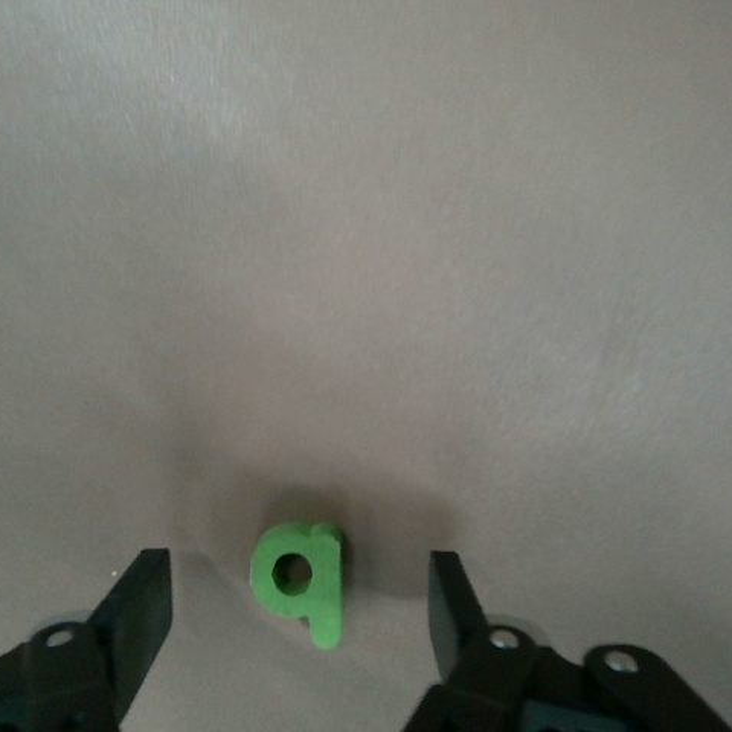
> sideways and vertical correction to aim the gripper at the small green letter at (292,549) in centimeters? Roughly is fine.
0 to the left; 2 up
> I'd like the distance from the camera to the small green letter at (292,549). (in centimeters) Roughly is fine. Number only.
15
